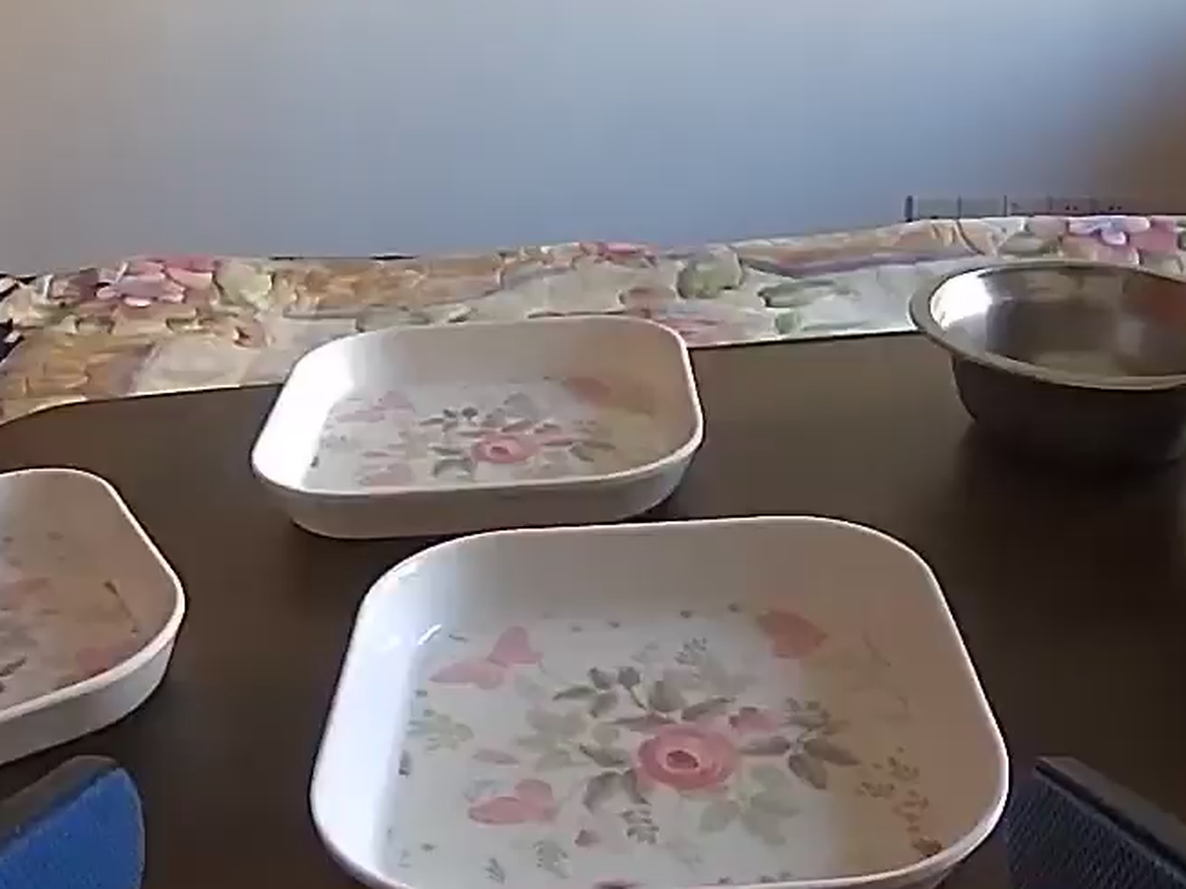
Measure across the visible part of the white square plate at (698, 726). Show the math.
Actual size ≈ 14.9 cm
Edge pixels: (321, 747), (988, 711)
Apparent size = √((988 − 321)² + (747 − 711)²) = 668 px
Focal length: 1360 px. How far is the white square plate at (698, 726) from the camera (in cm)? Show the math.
Distance = focal length × actual size / apparent size = 1360 × 14.9 / 668 = 30.3 cm
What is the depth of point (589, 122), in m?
2.169
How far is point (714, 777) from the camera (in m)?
0.300
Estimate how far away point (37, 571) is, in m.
0.408
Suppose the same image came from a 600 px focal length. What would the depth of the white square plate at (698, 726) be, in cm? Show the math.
Distance = focal length × actual size / apparent size = 600 × 14.9 / 668 = 13.4 cm
